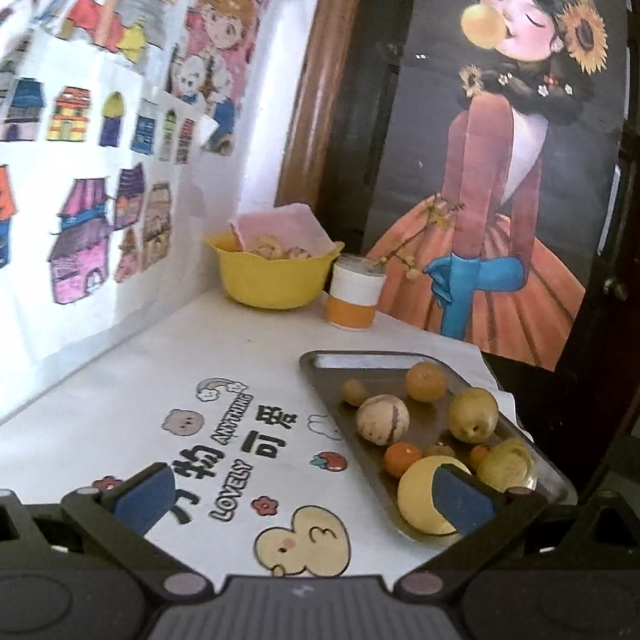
Horizontal direction for moving the white-and-orange cup at (353, 299) to the orange dress at (491, 220)? (left/right)
right

Is the white-and-orange cup at (353, 299) narrower than 20 cm or not? Return a boolean.
True

